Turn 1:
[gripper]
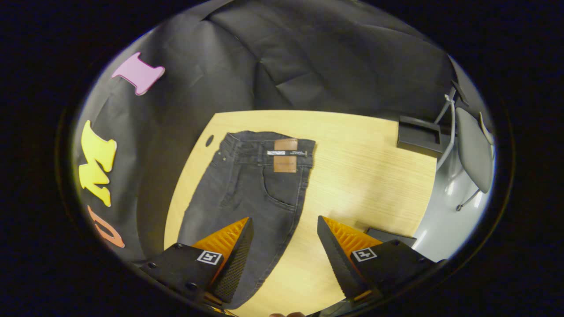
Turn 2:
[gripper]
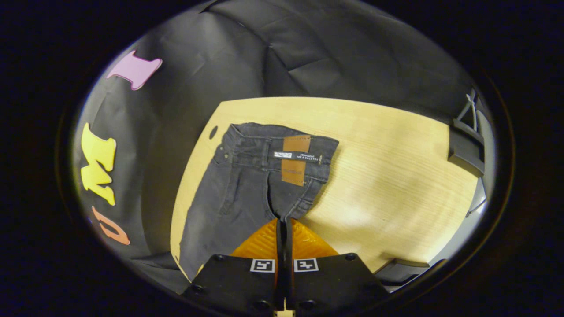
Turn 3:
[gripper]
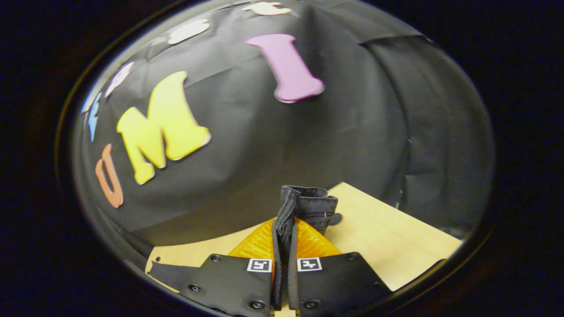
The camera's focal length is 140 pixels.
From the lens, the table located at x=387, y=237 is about 20.7 centimeters away.
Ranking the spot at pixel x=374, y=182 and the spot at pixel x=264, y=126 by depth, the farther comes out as the spot at pixel x=374, y=182.
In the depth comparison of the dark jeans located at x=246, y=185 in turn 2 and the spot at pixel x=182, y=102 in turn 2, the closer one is the dark jeans located at x=246, y=185 in turn 2.
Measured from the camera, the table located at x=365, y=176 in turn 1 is 16.6 centimeters away.
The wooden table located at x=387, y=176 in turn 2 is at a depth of 11.3 centimeters.
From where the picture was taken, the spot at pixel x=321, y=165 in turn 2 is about 14.6 centimeters away.
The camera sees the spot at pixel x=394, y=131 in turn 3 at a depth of 44.5 centimeters.
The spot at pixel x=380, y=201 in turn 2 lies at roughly 11.0 centimeters from the camera.
